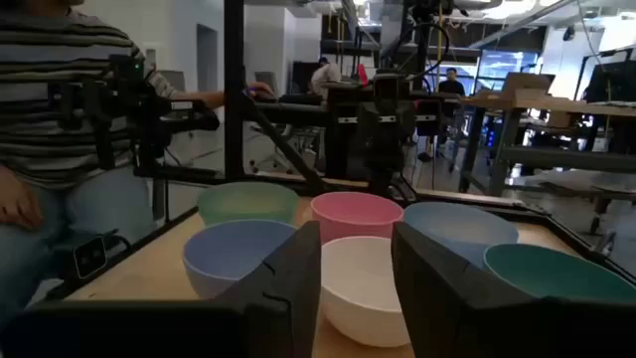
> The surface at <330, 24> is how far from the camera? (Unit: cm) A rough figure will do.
476
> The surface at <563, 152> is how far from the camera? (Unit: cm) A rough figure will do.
216
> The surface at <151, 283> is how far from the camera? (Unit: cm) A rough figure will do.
41
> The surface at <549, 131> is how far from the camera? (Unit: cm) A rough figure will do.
333
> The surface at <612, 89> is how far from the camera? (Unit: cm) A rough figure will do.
338
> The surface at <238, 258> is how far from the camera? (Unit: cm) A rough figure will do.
43
